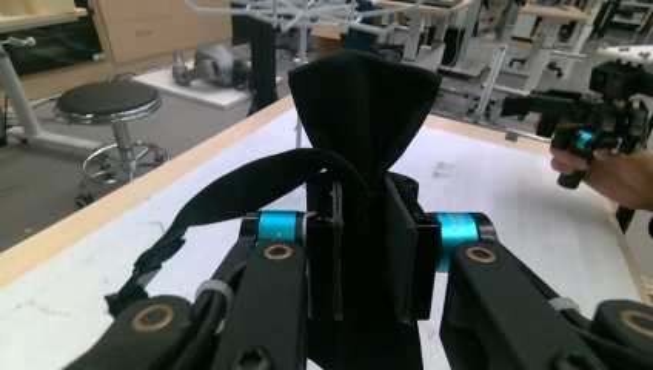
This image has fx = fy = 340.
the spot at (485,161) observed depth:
0.52 m
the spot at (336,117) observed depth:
0.09 m
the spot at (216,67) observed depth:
2.28 m
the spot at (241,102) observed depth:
2.23 m
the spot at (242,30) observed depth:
3.22 m
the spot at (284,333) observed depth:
0.05 m
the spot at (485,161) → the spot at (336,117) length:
0.49 m
